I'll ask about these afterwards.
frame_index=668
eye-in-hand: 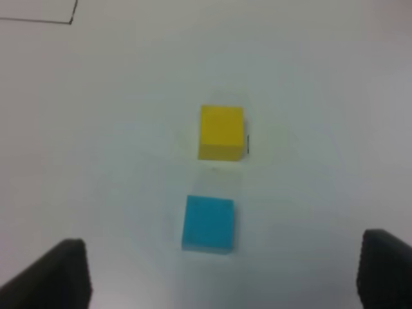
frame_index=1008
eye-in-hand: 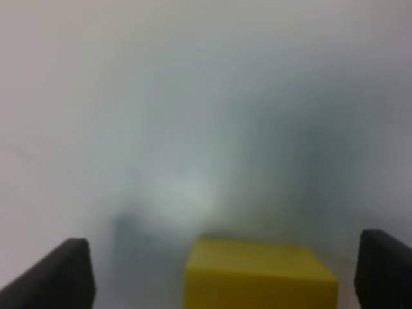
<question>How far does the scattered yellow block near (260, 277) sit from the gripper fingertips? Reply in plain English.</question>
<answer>The gap between the jaw tips and the scattered yellow block near (260, 277) is about 1.7 centimetres.</answer>
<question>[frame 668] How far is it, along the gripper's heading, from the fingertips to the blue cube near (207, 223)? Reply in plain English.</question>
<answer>Depth-wise, along the approach, the blue cube near (207, 223) lies in front of the fingers by 16.3 centimetres.</answer>
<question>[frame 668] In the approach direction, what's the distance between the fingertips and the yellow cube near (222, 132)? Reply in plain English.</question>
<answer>The fingertips would draw even with the yellow cube near (222, 132) after a forward move of 21.9 centimetres.</answer>
